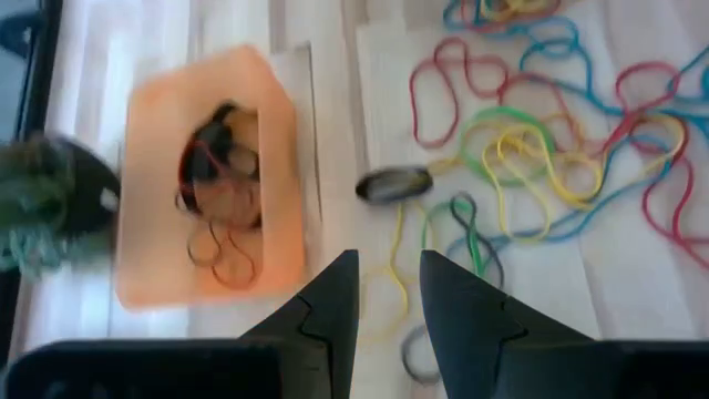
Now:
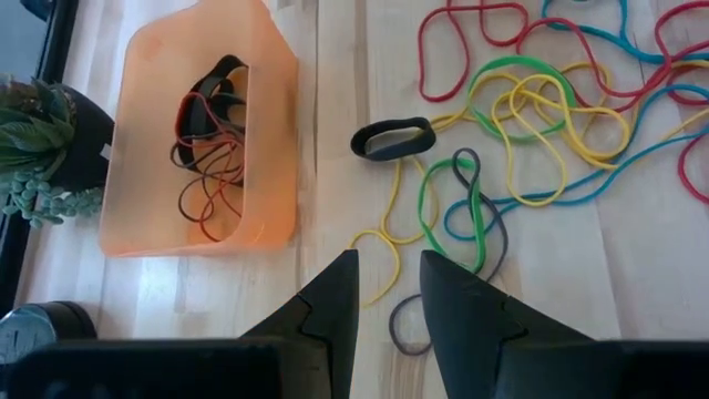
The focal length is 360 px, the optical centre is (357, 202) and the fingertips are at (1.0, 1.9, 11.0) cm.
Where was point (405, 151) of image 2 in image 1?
[405, 194]
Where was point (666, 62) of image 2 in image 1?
[627, 115]
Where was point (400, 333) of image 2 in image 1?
[412, 364]
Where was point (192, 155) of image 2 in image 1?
[195, 201]
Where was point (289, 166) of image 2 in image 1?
[296, 208]
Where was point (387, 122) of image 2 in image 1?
[389, 167]
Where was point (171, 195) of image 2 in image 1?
[179, 242]
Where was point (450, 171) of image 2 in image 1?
[448, 212]
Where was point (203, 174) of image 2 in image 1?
[209, 219]
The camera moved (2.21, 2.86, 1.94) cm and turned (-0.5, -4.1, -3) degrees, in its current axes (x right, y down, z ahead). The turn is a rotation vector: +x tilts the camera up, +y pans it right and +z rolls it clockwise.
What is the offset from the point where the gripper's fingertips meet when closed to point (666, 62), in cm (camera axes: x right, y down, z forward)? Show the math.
Match in image 1: (627, 115)
Lens distortion: small
Without the rotation = (627, 115) rotated by (0.5, 4.1, 3) degrees = (675, 122)
Shift in y = 122 - 62 = 60 px
Pixels from centre = 122 - 202 = -80 px
Depth = (focal length · move down - pixels from centre · move ahead) / shift = (360 · 2.86 - (-80) · 1.94) / 60 = (1029.6 - (-155.2)) / 60 = 1184.8 / 60 = 19.7 cm
Right of the camera ≈ 17.1 cm
Down from the camera ≈ -7.8 cm
Offset = (right, down, depth) - fingertips = (17.1, -7.8, 19.7) - (1.0, 1.9, 11.0) = (16.1, -9.7, 8.7) cm
If I closed now, would that point be between the fingertips? no
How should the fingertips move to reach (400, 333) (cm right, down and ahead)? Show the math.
Match in image 1: (412, 364)
Lens distortion: small
Without the rotation = (412, 364) rotated by (0.5, 4.1, 3) degrees = (430, 366)
Shift in y = 366 - 333 = 33 px
Pixels from centre = 366 - 202 = 164 px
Depth = (focal length · move down - pixels from centre · move ahead) / shift = (360 · 2.86 - 164 · 1.94) / 33 = (1029.6 - 318.16) / 33 = 711.44 / 33 = 21.6 cm
Right of the camera = (x - centre x) · depth / focal length = (400 - 357) · 21.6 / 360 = 2.6 cm
Down from the camera = (y - centre y) · depth / focal length = (333 - 202) · 21.6 / 360 = 7.9 cm
Offset = (right, down, depth) - fingertips = (2.6, 7.9, 21.6) - (1.0, 1.9, 11.0) = (1.6, 6.0, 10.6) cm
If I closed now, would that point be between the fingertips? no
